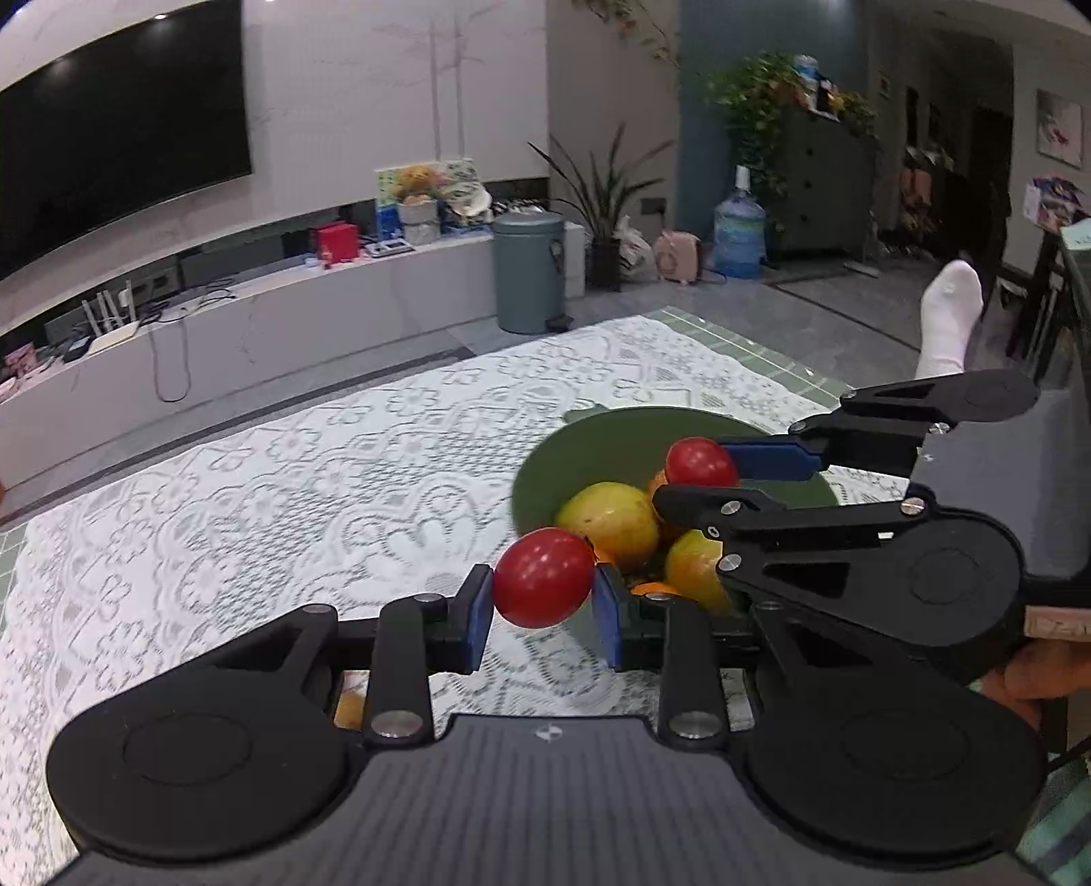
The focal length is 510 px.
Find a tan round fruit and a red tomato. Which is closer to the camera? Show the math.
Tan round fruit: at (615, 515), depth ~ 30.8 cm
Red tomato: at (543, 576), depth ~ 13.9 cm
Compare the depths: 13.9 < 30.8
Closer to the camera: red tomato
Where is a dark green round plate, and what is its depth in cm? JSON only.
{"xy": [604, 444], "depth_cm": 35.7}
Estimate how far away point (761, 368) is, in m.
0.602
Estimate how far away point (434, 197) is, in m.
1.708
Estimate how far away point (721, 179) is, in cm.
236.0
